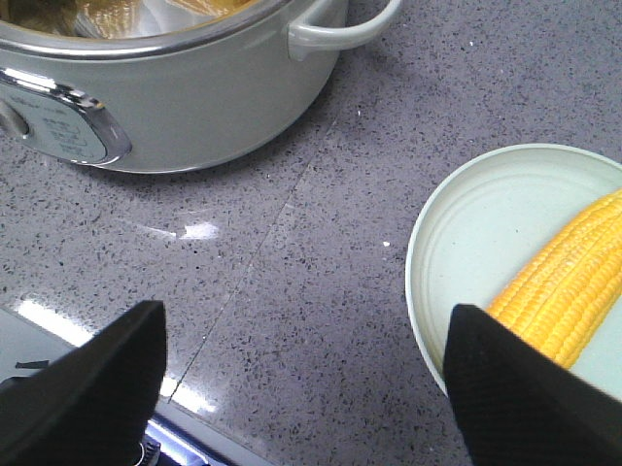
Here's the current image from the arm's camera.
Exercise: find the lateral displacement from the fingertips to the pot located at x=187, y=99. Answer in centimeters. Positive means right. -5.7
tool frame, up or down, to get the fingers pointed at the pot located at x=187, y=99 up
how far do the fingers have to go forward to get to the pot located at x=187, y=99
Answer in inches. 5.3
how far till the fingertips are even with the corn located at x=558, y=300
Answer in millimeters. 133
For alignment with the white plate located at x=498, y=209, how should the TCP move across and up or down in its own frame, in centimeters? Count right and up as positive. (+12.8, -4.0)
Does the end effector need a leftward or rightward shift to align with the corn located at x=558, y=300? right
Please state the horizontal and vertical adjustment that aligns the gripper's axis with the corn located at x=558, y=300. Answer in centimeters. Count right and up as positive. (+14.0, -6.9)
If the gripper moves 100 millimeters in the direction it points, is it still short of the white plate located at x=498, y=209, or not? Yes.
